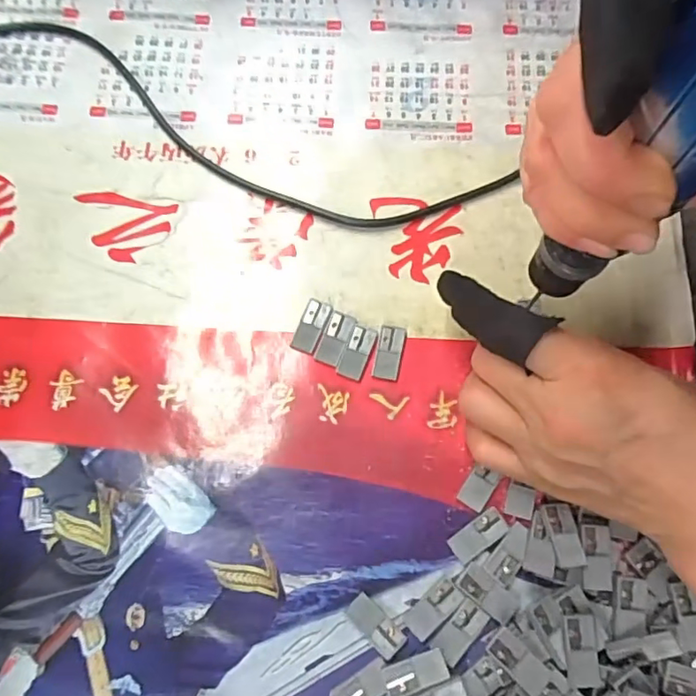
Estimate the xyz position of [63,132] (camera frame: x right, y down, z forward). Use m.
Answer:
(-0.167, -0.127, 0.334)

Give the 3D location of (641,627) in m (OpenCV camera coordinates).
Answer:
(0.129, 0.123, 0.250)

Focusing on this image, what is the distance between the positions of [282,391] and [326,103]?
0.176 metres

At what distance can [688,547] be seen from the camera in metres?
0.222

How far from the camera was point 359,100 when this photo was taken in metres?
0.338

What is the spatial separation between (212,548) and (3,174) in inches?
9.49

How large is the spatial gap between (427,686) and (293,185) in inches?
10.11

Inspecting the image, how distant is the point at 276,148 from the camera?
329 mm

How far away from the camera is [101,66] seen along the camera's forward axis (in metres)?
0.345

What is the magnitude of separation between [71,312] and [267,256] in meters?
0.107

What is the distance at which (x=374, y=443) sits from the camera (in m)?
0.283

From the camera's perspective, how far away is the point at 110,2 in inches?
14.21

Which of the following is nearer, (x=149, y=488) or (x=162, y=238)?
(x=149, y=488)

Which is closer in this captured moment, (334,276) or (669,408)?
(669,408)

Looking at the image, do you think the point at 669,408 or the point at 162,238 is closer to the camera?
the point at 669,408

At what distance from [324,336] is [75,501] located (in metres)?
0.145

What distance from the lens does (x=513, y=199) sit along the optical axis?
318mm

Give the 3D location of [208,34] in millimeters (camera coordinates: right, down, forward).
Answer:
(-87, -195, 354)

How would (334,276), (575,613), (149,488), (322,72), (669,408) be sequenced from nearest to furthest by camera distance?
1. (669,408)
2. (575,613)
3. (149,488)
4. (334,276)
5. (322,72)

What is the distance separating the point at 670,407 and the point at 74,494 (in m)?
0.267

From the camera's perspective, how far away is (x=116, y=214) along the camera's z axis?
318 millimetres

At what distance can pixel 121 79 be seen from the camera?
343 mm

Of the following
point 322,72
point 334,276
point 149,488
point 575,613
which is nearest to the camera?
point 575,613
